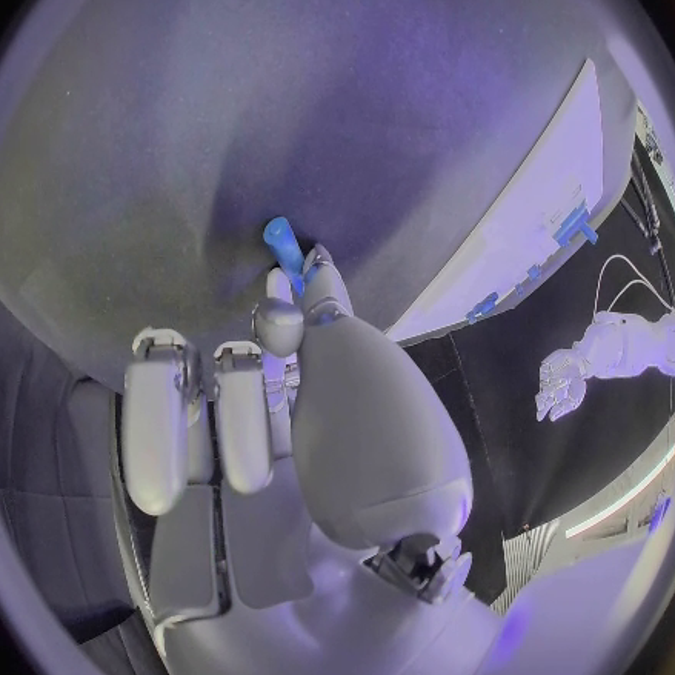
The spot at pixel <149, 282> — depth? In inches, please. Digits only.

4

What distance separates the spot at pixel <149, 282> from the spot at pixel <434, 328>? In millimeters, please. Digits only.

421

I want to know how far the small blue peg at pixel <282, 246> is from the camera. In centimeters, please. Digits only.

10

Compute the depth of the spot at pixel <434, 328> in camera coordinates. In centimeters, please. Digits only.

38

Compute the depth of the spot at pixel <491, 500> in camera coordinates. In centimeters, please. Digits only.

82

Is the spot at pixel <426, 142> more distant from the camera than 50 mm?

yep

